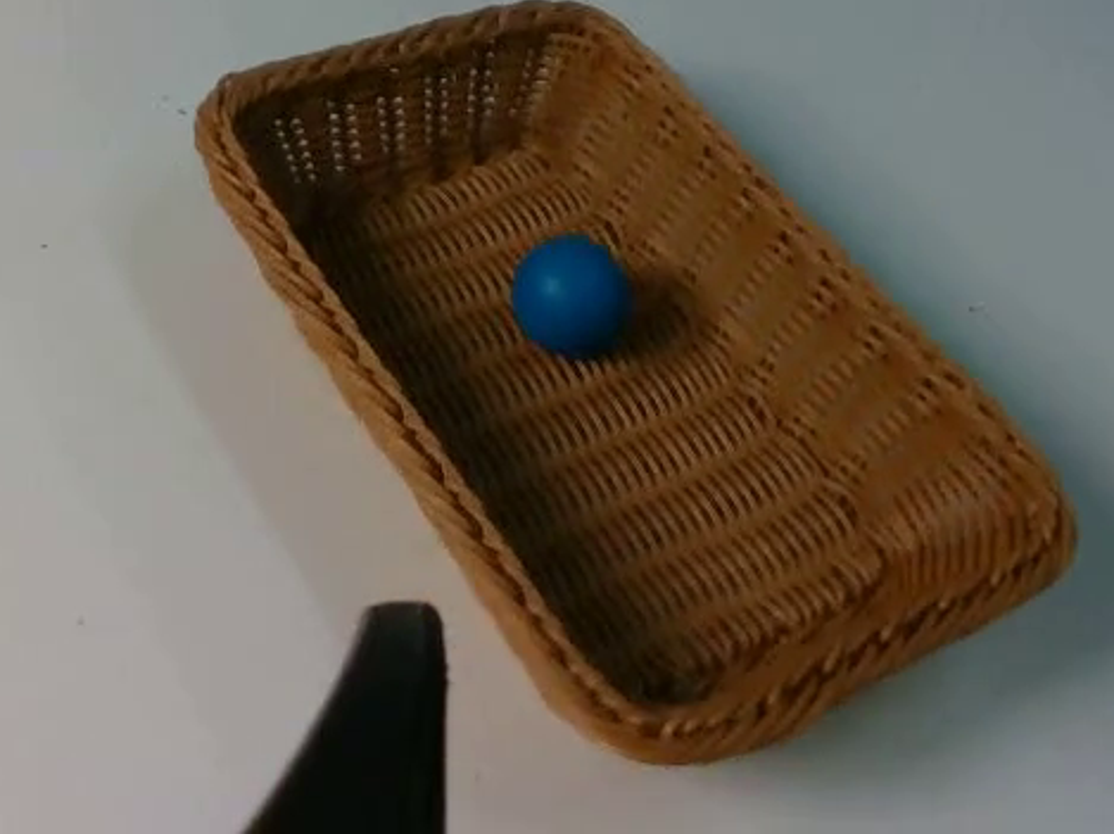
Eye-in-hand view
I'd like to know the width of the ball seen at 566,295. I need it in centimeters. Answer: 4.5 cm
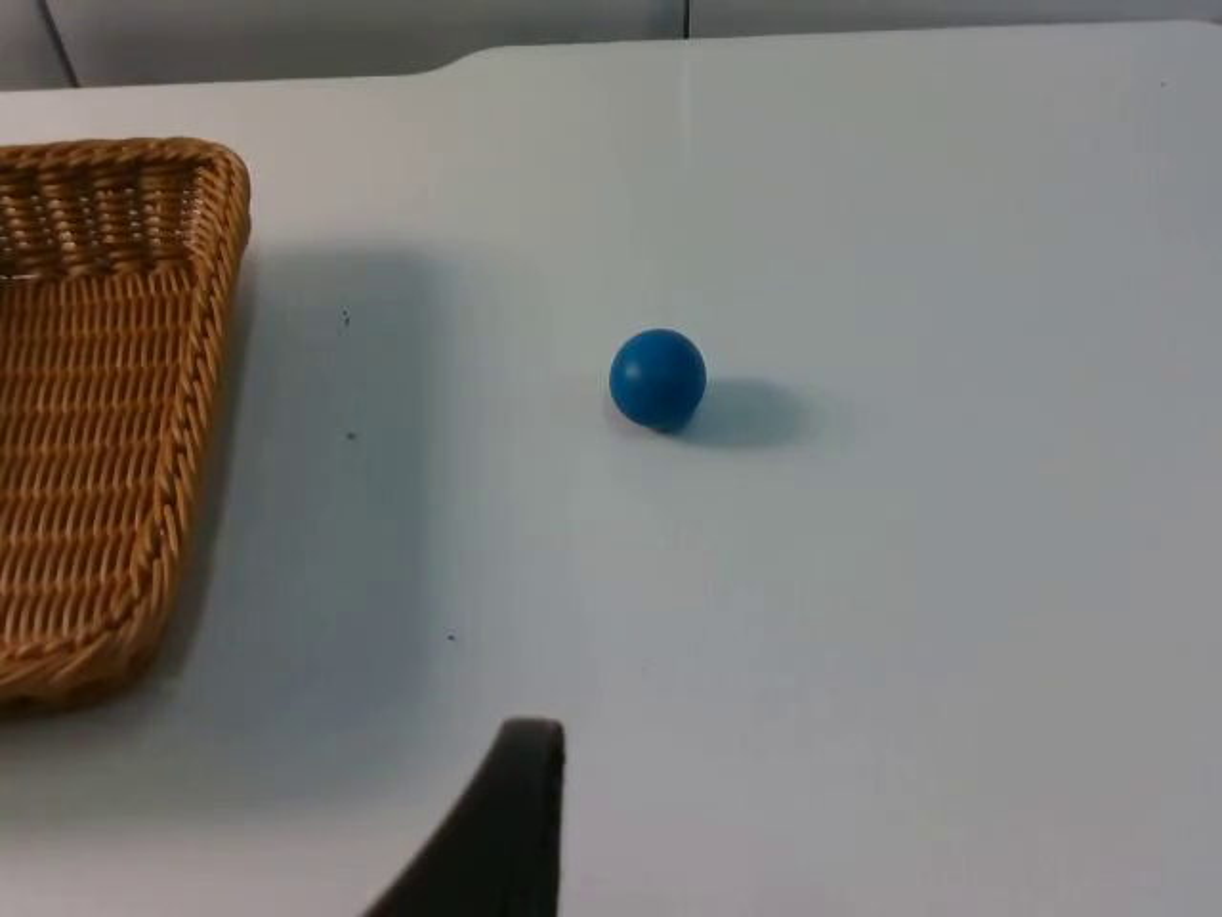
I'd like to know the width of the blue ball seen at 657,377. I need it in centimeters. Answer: 4.2 cm
